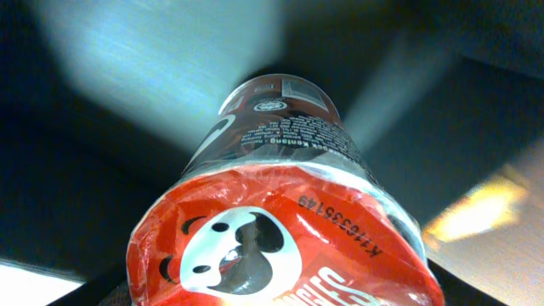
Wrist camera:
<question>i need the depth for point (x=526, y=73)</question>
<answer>0.122 metres.</answer>
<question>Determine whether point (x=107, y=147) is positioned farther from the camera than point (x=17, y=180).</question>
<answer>Yes.</answer>
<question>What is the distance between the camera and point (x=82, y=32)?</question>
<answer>0.134 metres.</answer>
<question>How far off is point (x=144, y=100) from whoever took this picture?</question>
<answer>0.155 metres.</answer>
